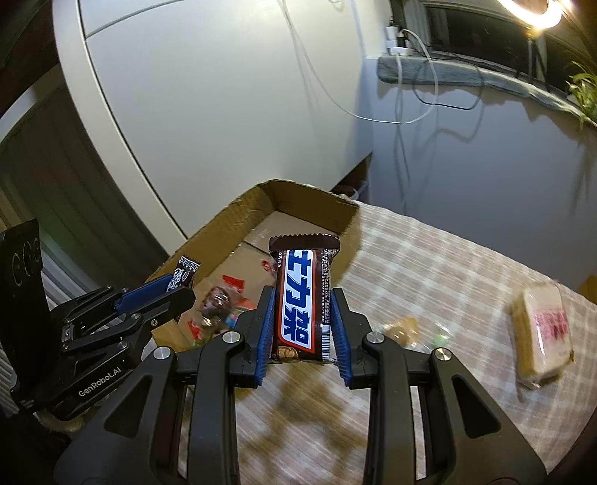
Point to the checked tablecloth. [429, 269]
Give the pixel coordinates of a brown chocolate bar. [303, 299]
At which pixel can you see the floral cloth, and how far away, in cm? Not found
